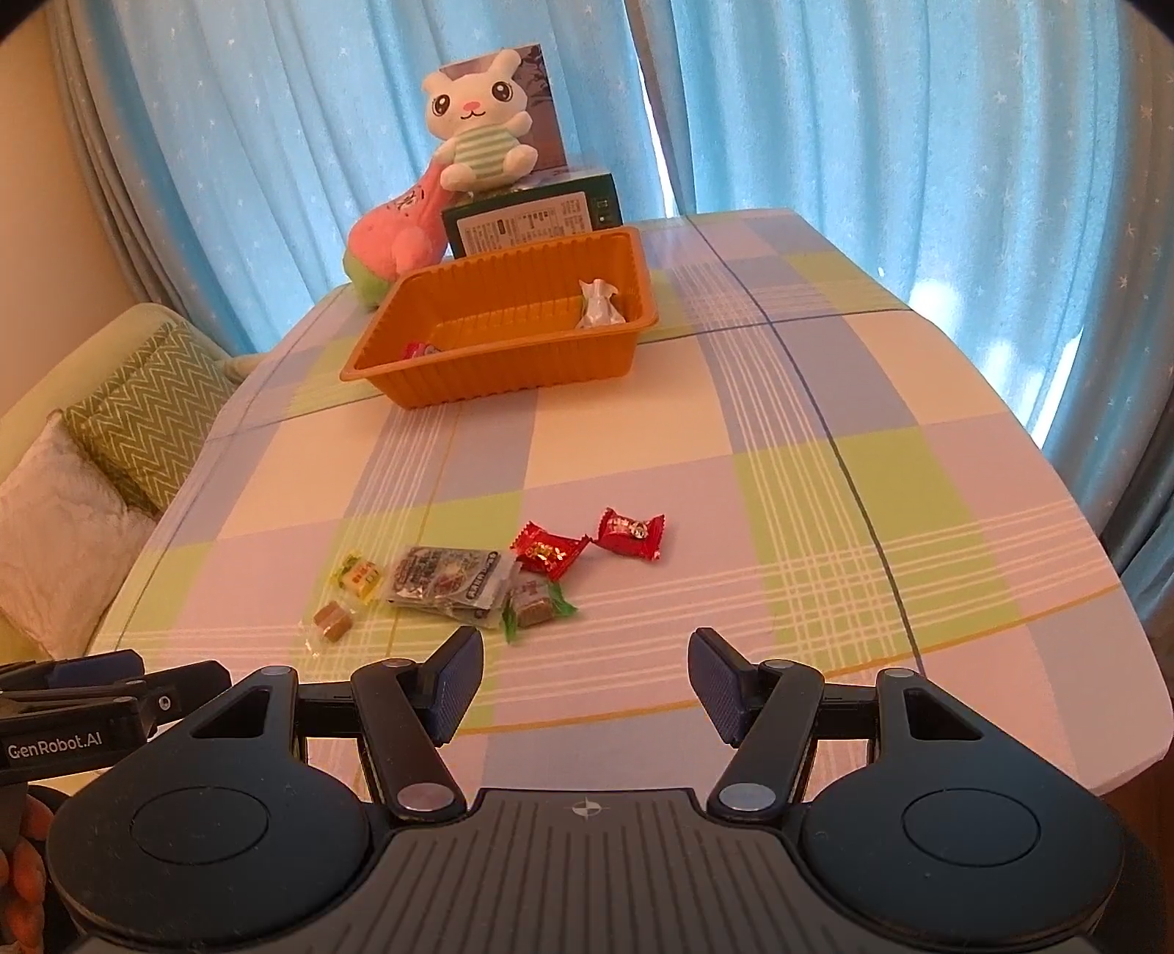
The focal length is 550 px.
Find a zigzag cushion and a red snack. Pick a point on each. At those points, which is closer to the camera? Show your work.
Zigzag cushion: at (144, 425), depth ≈ 93.5 cm
Red snack: at (621, 534), depth ≈ 31.0 cm
Comparison: 31.0 < 93.5
Answer: red snack
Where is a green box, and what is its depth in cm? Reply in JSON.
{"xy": [572, 200], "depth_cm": 55.2}
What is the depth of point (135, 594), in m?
0.382
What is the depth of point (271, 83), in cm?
73.0
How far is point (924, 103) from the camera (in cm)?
54.5
